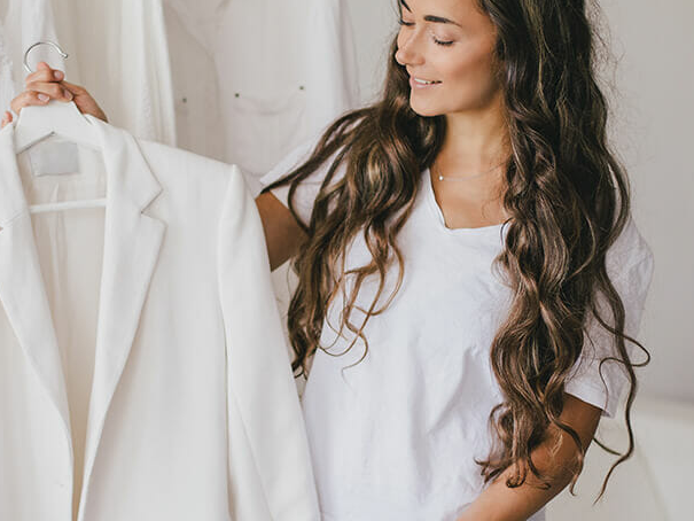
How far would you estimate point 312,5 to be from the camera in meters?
1.84

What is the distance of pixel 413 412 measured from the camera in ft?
4.81

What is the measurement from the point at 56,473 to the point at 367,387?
0.42m

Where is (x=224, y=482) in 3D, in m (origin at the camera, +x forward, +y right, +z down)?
(1.47, -0.16, 0.30)

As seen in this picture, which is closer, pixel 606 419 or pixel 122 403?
pixel 122 403

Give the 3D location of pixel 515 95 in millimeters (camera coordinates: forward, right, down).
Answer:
(1486, 227, -222)

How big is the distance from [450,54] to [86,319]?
609 millimetres

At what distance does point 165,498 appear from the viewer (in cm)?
144

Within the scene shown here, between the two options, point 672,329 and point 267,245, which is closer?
point 267,245

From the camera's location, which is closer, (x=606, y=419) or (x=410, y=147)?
(x=410, y=147)

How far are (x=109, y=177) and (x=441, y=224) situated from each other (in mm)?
457

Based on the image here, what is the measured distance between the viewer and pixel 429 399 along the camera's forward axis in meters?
1.48

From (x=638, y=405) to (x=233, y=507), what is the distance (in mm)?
1750

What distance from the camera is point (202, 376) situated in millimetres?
1459

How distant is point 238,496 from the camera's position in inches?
58.8

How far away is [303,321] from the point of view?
163 centimetres

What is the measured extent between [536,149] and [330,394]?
17.4 inches

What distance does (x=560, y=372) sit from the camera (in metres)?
1.46

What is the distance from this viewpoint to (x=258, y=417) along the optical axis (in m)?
1.46

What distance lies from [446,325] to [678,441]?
1.59 meters

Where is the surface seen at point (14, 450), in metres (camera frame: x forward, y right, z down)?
(1.43, -0.43, 0.25)
